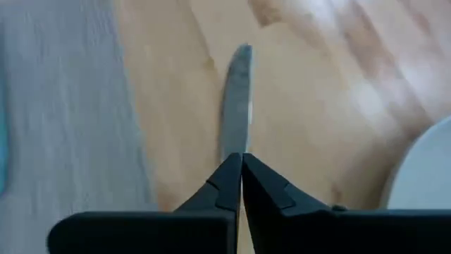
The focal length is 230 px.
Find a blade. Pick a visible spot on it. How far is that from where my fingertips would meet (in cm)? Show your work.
Where the fingertips would meet: pixel (247, 166), depth ≈ 10.9 cm
Blade: pixel (237, 102), depth ≈ 18.0 cm
Ahead = object depth - fingertip depth = 18.0 - 10.9 = 7.1 cm
Right of the fingertips ≈ -0.1 cm
Down from the fingertips ≈ -3.8 cm
Straight-line distance = √(ahead² + right² + down²) = √(7.1² + (-0.1)² + (-3.8)²) = 8.1 cm
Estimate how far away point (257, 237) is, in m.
0.076
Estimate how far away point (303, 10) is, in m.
0.218
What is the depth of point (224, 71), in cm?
19.2
